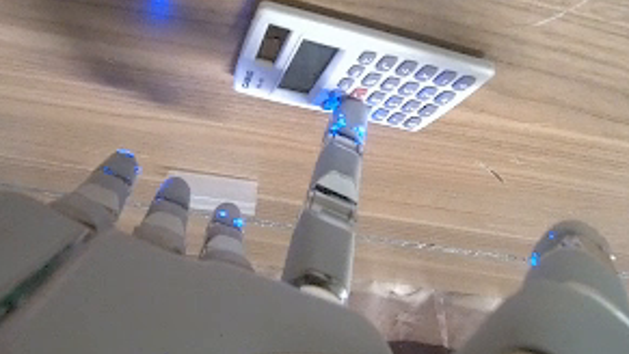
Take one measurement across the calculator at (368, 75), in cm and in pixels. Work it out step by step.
Real size ≈ 8.3 cm
Edge pixels: (244, 43), (463, 100)
Apparent size = √((463 − 244)² + (100 − 43)²) = 226 px
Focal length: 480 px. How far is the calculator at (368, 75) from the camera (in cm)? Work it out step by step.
Distance = focal length × real size ÷ apparent size = 480 × 8.3 ÷ 226 = 17.6 cm
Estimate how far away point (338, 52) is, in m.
0.161
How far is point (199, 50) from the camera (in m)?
0.185
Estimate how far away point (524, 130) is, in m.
0.216
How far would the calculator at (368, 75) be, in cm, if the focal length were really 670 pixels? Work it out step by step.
Distance = focal length × real size ÷ apparent size = 670 × 8.3 ÷ 226 = 24.6 cm
